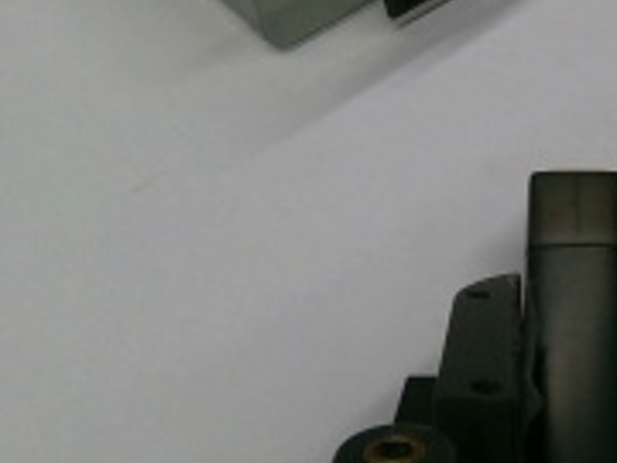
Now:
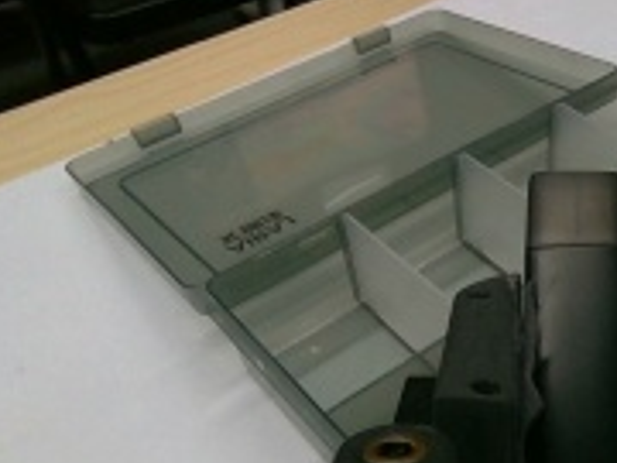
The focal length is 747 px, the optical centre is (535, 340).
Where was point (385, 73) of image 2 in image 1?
out of view
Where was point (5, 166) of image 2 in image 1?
out of view
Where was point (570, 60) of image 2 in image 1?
out of view
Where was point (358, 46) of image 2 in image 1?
out of view
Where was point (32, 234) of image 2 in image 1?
out of view
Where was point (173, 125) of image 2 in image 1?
out of view
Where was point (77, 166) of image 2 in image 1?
out of view
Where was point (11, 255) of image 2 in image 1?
out of view
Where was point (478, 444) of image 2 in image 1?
on the gripper
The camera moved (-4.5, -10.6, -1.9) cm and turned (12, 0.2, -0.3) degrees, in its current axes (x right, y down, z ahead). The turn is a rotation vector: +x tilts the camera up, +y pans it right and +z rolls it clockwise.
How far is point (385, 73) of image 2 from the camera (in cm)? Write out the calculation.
Same point in image 1: out of view, so can't triangulate
Depth ~ 36.5 cm
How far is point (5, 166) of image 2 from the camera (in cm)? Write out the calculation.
Same point in image 1: out of view, so can't triangulate
Depth ~ 35.3 cm
